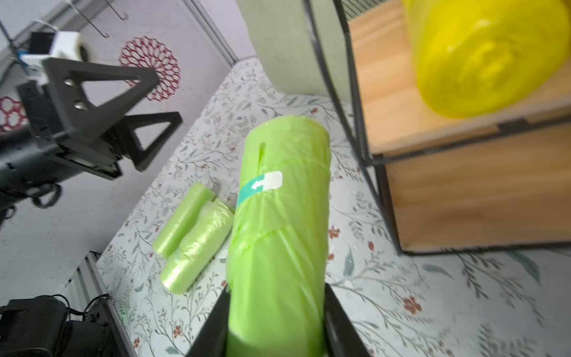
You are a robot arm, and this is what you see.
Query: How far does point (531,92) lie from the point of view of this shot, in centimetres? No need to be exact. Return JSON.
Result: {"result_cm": 10}
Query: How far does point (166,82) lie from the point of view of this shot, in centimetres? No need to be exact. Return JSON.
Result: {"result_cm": 71}
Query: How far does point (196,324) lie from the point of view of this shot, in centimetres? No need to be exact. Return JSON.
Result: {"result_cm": 34}
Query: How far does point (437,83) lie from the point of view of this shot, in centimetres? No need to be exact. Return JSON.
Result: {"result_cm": 10}
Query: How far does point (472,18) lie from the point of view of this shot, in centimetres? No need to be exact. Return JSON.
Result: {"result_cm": 8}
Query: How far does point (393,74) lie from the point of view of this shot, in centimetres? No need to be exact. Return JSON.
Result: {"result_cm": 15}
